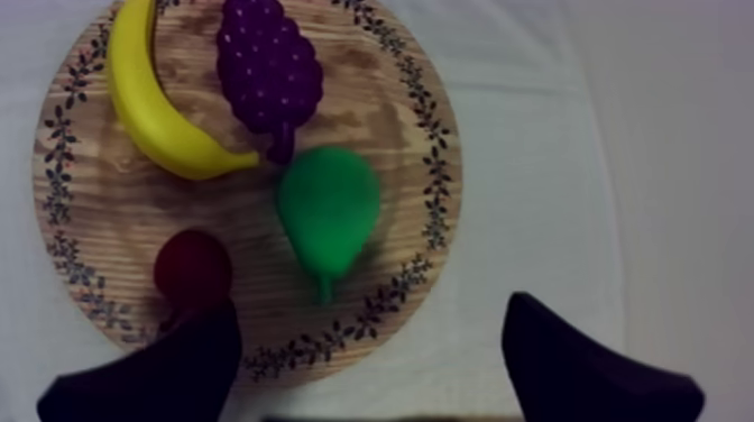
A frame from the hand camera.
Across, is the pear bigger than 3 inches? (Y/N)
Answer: N.
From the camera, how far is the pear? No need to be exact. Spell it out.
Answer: Ten inches.
